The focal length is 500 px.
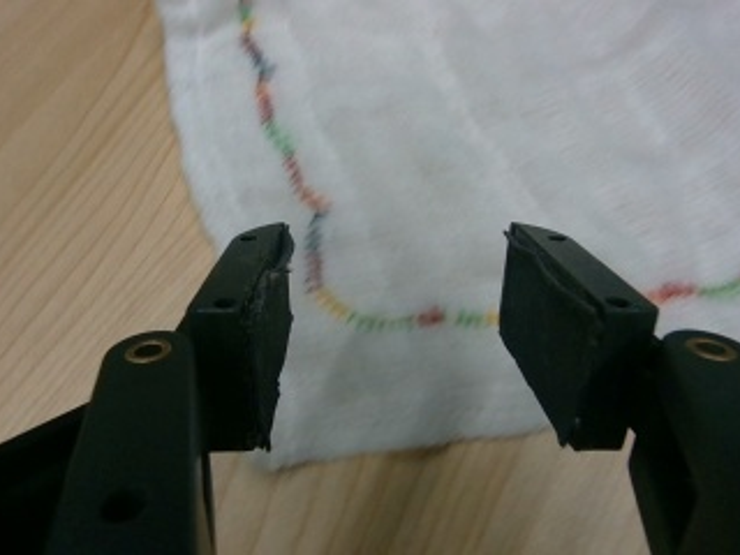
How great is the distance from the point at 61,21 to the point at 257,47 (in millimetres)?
77

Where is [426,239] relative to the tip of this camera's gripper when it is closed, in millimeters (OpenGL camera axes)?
(13, 6, -35)

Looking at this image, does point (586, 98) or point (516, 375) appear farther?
point (586, 98)

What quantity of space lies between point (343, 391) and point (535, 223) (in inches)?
2.81

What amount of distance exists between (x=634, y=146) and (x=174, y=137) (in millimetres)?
143

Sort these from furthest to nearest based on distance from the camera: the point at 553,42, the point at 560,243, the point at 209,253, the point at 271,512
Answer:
the point at 553,42
the point at 209,253
the point at 271,512
the point at 560,243

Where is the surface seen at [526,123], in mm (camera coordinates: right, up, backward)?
(48, 47, -154)

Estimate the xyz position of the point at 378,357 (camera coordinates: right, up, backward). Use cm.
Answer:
(0.2, -2.1, -13.1)

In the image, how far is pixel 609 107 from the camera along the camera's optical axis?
156 millimetres

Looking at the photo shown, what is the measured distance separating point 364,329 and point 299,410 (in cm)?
2.7

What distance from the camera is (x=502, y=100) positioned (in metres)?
0.158

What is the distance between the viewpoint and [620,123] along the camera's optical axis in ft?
0.504

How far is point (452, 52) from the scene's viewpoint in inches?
6.50

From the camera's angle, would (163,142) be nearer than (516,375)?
No

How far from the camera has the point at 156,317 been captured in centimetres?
13.8

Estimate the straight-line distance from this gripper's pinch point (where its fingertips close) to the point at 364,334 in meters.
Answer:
0.033

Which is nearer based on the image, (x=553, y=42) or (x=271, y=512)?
(x=271, y=512)

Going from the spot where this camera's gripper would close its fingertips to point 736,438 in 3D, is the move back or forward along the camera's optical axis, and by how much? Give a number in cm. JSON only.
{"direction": "back", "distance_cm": 5.2}

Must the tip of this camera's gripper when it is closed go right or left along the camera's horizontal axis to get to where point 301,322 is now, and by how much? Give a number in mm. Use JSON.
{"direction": "left", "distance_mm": 22}

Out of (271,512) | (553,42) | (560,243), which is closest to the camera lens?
(560,243)

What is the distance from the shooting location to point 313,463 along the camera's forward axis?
123mm

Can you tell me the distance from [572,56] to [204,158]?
123mm

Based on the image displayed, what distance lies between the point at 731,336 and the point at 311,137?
12.9cm

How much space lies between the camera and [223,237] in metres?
0.146

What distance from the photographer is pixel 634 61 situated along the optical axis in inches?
6.36

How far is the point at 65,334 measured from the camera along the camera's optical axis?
0.138 m

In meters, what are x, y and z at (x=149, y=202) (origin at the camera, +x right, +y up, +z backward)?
(-0.067, 0.023, -0.152)
